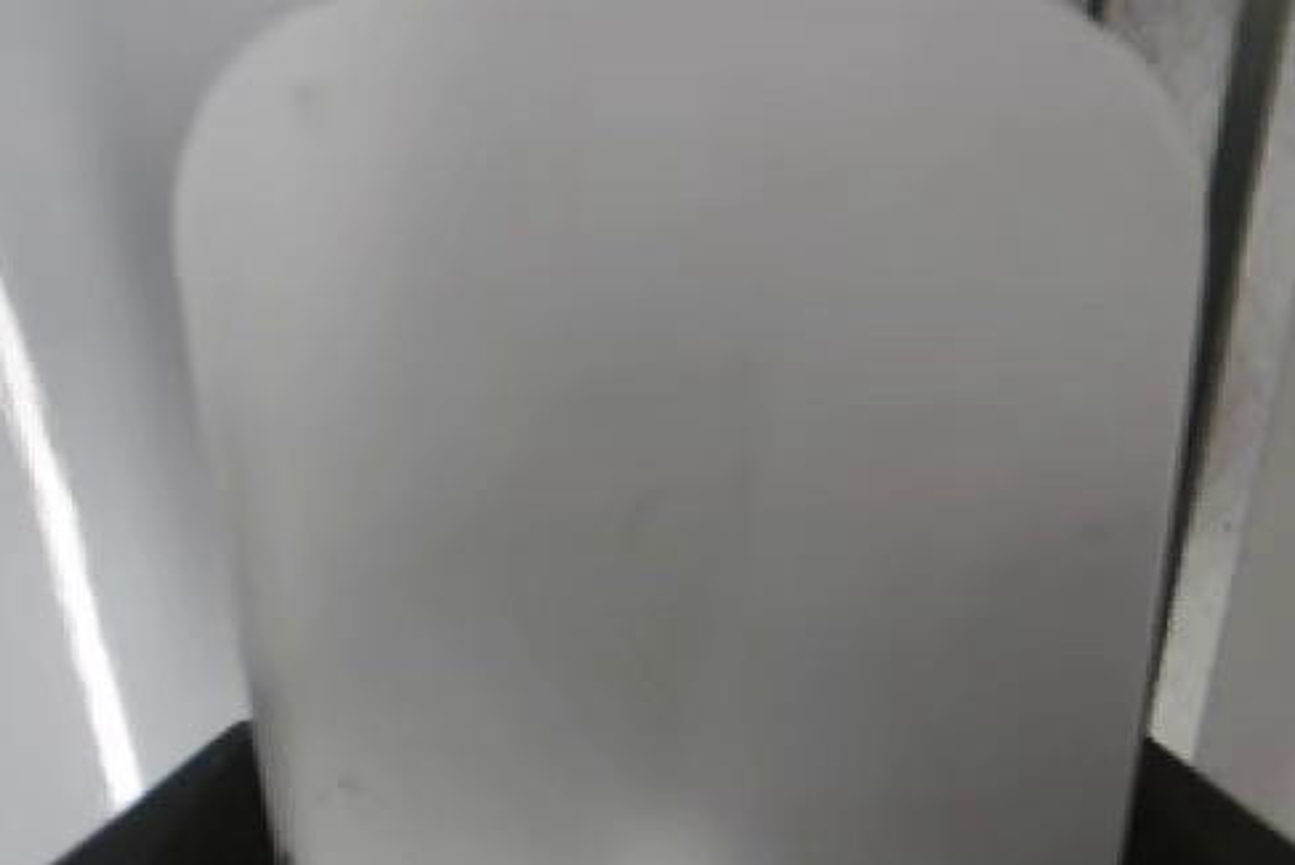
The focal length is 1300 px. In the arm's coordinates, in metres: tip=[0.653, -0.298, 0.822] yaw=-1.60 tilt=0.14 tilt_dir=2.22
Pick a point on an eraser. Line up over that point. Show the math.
Eraser: pixel (679, 602)
Going straight down, the gripper lands at: (671, 800)
Gap right in the picture ~ 0.002 m
Gap up in the picture ~ 0.031 m
Picture right, in the arm's axes = (cos(yaw), sin(yaw)) = (cos(-1.60), sin(-1.60)) = (-0.029, -1.000)
Picture up, in the arm's axes = (-sin(yaw), cos(yaw)) = (1.000, -0.029)
Move = gap right * picture right + gap up * picture up = 0.002 * (-0.029, -1.000) + 0.031 * (1.000, -0.029) = (0.031, -0.003) m
New position = tip + move = (0.653, -0.298) + (0.031, -0.003) = (0.684, -0.301) m
Length of the move = sqrt(0.031**2 + (-0.003)**2) = 0.031 m
Lined up before moving (within 0.02 m)? 0.031 >= 0.02, so no
